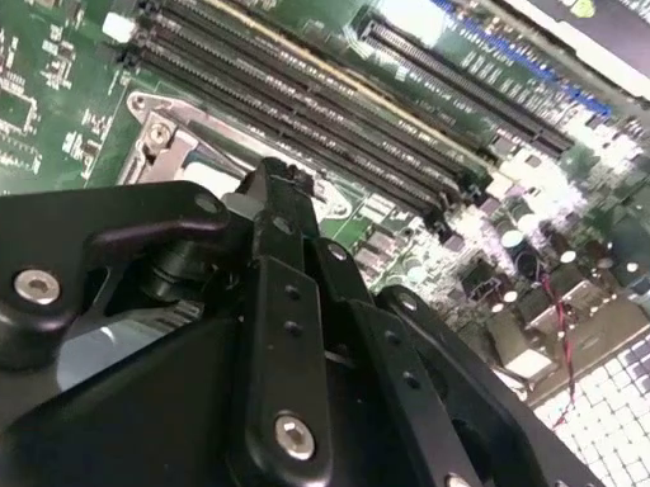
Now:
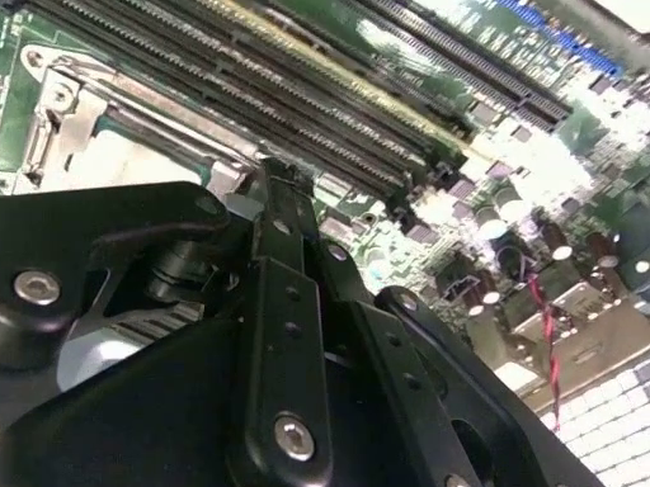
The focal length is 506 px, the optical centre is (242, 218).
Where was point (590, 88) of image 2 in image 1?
[586, 125]
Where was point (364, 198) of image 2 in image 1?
[405, 215]
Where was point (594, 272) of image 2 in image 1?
[593, 273]
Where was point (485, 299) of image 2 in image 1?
[505, 298]
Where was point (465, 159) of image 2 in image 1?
[490, 181]
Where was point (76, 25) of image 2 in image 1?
[179, 77]
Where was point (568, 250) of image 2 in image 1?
[572, 254]
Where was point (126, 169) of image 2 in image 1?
hidden
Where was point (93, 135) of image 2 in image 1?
[183, 166]
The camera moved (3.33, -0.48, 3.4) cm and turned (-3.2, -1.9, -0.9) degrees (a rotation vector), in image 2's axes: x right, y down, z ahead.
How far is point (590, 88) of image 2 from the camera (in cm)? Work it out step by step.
Match in image 1: (586, 125)
Lens distortion: small
With the camera's turn undone = (586, 125) rotated by (3.2, 1.9, 0.9) degrees = (617, 99)
Shift in x = 617 - 590 = 27 px
Pixels from centre = 617 - 242 = 375 px
Depth = (focal length · move right - pixels from centre · move ahead) / shift = (506 · 3.33 - 375 · 3.4) / 27 = (1684.98 - 1275) / 27 = 409.98 / 27 = 15.2 cm
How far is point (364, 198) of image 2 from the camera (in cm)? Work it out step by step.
Match in image 1: (405, 215)
Lens distortion: small
With the camera's turn undone = (405, 215) rotated by (3.2, 1.9, 0.9) degrees = (424, 189)
Shift in x = 424 - 364 = 60 px
Pixels from centre = 424 - 242 = 182 px
Depth = (focal length · move right - pixels from centre · move ahead) / shift = (506 · 3.33 - 182 · 3.4) / 60 = (1684.98 - 618.8) / 60 = 1066.18 / 60 = 17.8 cm
